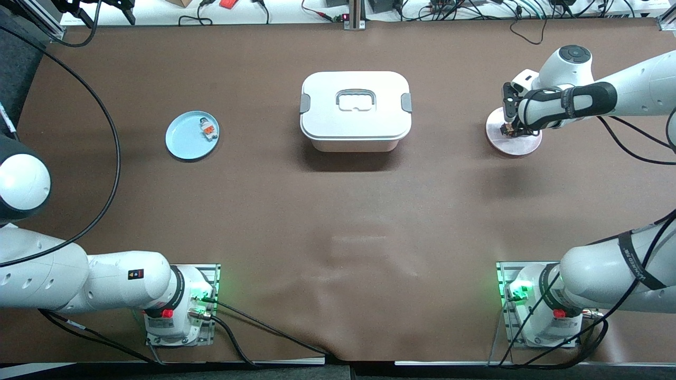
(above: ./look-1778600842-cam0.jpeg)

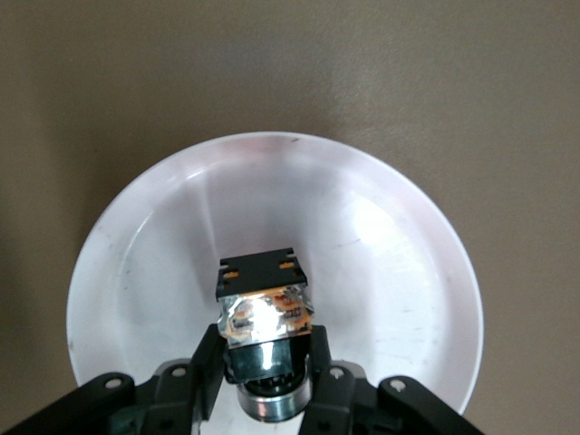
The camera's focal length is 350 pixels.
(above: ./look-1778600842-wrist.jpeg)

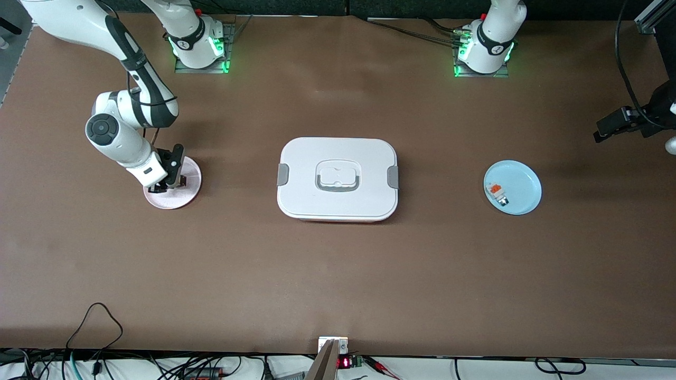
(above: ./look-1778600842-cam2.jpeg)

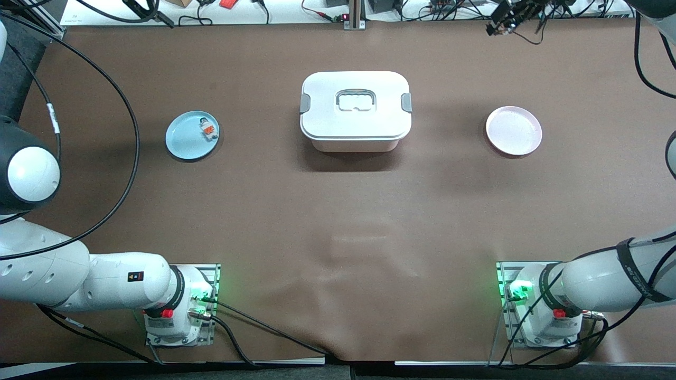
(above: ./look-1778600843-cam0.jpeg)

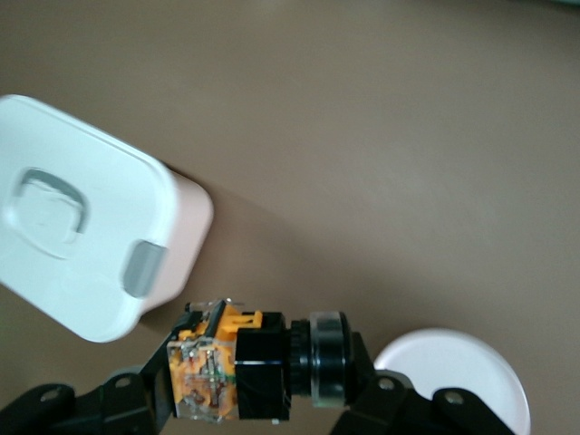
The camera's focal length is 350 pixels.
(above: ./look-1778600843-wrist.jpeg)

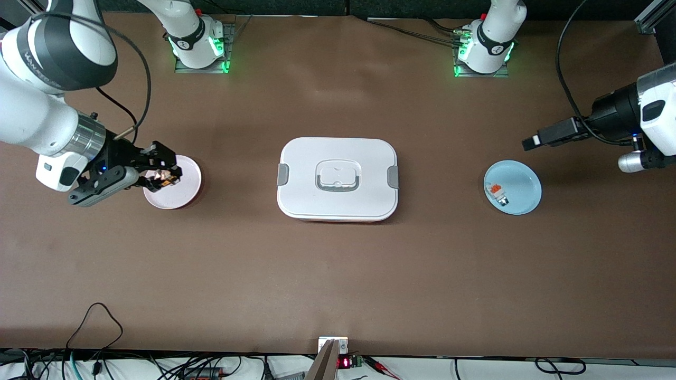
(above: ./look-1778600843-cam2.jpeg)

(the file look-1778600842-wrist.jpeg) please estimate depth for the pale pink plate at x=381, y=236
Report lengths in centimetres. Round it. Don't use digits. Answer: Sixteen centimetres
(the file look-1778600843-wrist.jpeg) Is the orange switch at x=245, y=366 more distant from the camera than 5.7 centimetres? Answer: Yes
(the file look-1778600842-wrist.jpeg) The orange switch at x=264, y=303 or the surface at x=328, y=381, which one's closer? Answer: The surface at x=328, y=381
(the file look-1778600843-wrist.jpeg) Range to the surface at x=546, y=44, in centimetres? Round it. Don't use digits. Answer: Forty-two centimetres
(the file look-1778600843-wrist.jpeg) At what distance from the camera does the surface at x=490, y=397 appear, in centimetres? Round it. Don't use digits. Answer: Forty-three centimetres
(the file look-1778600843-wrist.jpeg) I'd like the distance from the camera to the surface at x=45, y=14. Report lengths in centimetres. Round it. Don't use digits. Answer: Sixty-five centimetres
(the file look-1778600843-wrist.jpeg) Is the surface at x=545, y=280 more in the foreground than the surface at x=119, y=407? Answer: No
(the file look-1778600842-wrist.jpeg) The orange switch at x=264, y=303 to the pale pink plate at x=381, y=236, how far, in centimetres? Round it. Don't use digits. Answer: Six centimetres
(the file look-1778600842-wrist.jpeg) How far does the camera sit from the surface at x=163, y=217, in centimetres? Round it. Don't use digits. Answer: Sixteen centimetres
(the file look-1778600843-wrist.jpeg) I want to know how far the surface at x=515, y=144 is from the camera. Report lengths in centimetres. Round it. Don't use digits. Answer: Forty-three centimetres
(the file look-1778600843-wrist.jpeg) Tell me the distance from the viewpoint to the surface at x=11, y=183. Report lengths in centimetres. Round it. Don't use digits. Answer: Forty-six centimetres
